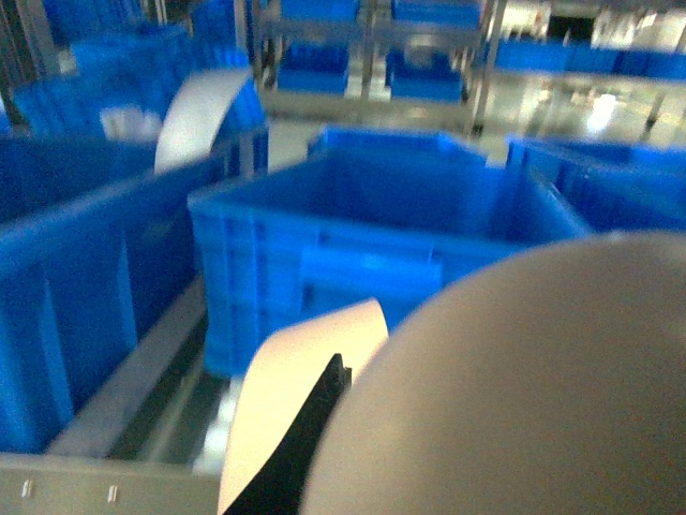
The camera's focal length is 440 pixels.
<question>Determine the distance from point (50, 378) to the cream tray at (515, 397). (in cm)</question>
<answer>I'd say 34.4 cm.</answer>
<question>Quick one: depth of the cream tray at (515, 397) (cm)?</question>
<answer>That's 5.5 cm.</answer>
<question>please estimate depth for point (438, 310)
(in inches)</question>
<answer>Somewhere near 2.9 in.</answer>
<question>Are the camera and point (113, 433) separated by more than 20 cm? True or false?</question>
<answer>True.</answer>
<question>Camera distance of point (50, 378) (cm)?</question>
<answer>Maybe 30.2 cm.</answer>
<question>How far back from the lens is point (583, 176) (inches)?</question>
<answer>25.3 in.</answer>
